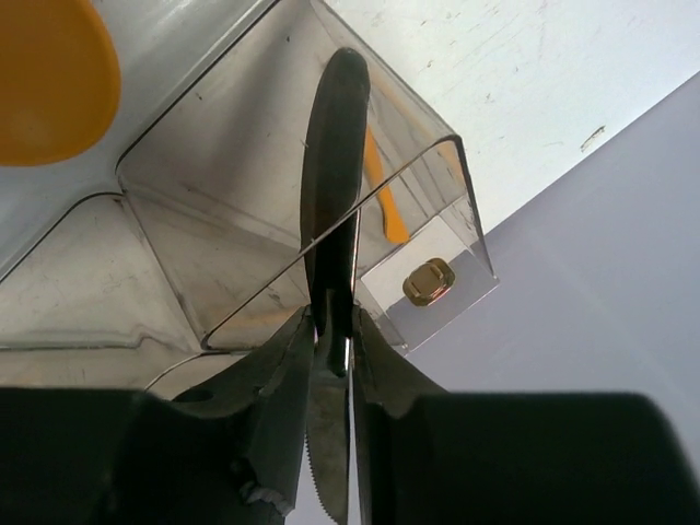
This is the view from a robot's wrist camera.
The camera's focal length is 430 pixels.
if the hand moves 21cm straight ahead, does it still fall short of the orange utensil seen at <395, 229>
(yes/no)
No
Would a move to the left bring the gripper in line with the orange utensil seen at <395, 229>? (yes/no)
No
